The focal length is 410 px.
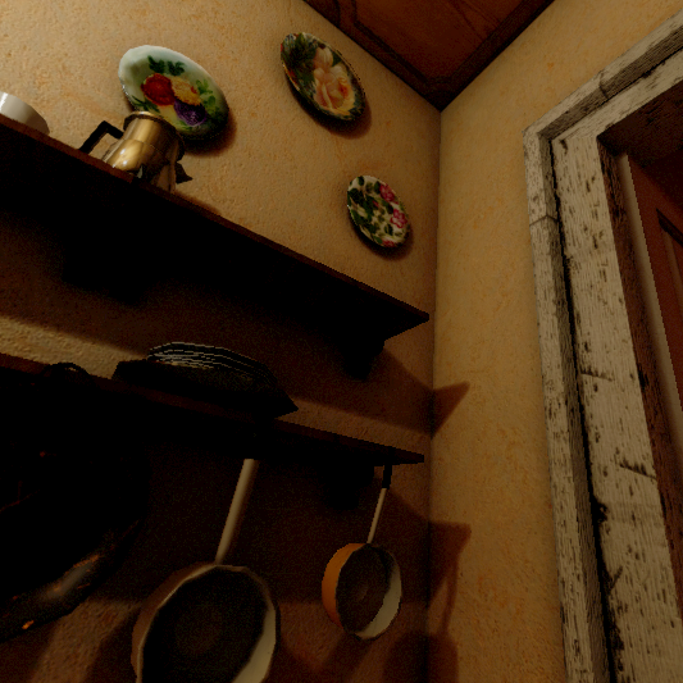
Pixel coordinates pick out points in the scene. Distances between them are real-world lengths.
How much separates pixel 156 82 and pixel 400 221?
0.91 metres

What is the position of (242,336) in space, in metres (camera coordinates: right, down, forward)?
(-0.27, -0.01, 1.14)

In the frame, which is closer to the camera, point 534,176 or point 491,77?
point 534,176

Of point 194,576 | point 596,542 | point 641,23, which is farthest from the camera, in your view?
point 641,23

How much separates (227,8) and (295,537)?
1746 millimetres

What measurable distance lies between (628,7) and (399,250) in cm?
102

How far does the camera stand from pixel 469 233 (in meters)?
1.58

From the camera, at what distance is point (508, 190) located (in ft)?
4.85

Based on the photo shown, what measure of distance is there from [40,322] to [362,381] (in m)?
0.85

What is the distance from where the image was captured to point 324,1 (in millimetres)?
1710

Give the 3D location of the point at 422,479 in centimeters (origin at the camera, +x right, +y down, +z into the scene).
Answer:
(27, 46, 134)

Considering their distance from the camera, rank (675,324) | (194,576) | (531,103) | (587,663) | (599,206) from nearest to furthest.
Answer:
(194,576), (587,663), (675,324), (599,206), (531,103)

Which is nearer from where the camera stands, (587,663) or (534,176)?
(587,663)

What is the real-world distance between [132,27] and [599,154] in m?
1.42

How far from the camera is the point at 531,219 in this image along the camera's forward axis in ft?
4.21

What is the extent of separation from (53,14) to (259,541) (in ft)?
4.81

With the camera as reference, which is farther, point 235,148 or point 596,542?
point 235,148

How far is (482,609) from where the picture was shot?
3.47 ft

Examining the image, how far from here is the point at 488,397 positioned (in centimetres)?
126

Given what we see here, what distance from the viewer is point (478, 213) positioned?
1.58m

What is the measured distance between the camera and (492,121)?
1.69m

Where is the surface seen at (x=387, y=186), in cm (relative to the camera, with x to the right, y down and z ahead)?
(18, -61, 161)

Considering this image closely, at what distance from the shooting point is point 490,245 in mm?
1468
